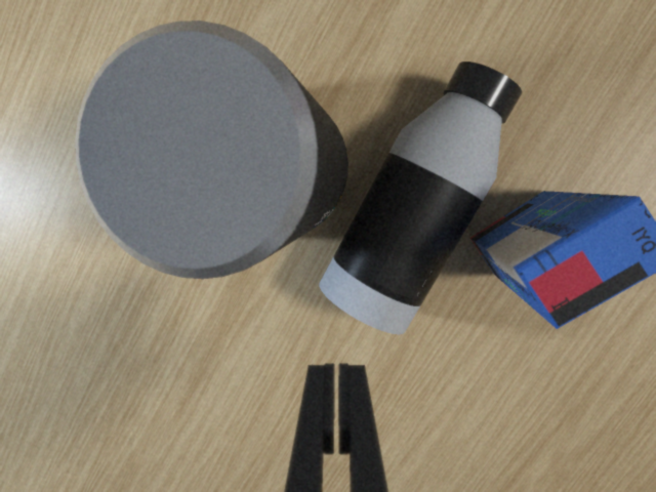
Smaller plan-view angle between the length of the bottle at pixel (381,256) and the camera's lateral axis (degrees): 62
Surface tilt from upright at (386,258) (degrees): 83
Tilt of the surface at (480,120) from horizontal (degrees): 27
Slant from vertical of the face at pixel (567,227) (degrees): 0
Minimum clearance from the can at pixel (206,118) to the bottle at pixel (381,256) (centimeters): 1
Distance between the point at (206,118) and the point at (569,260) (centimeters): 12
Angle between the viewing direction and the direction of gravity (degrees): 11
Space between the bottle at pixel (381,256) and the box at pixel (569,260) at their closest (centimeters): 1
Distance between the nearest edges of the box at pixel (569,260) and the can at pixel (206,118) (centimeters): 7
